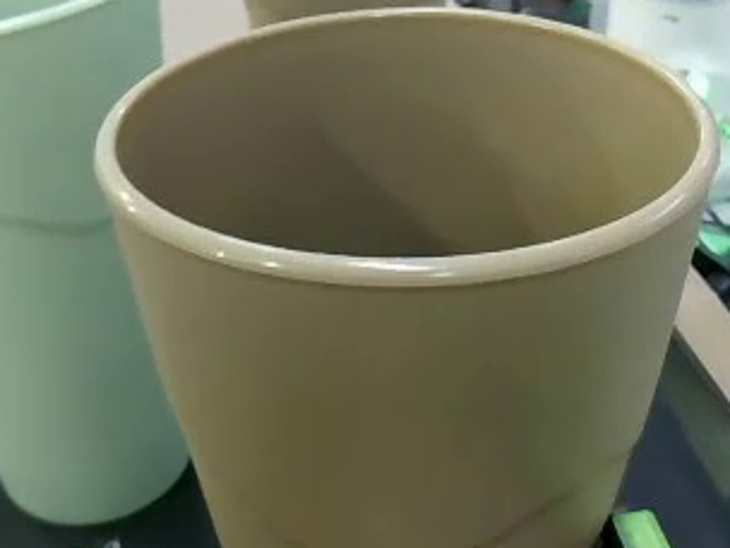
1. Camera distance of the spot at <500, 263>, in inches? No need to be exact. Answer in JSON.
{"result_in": 3}
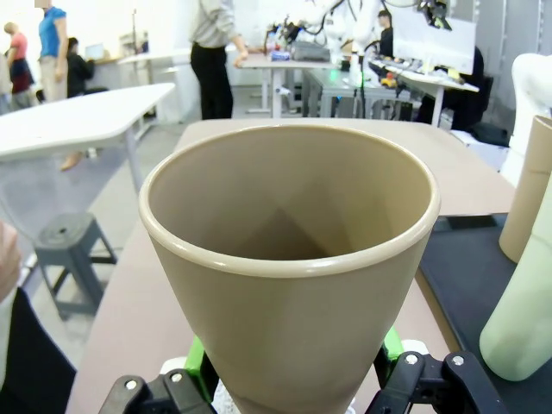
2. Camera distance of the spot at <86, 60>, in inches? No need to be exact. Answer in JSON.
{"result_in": 119}
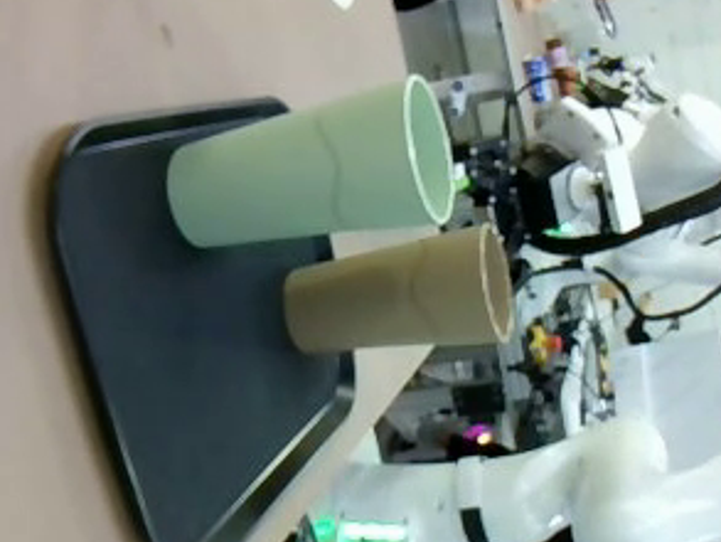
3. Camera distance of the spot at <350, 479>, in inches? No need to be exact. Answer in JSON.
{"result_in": 41}
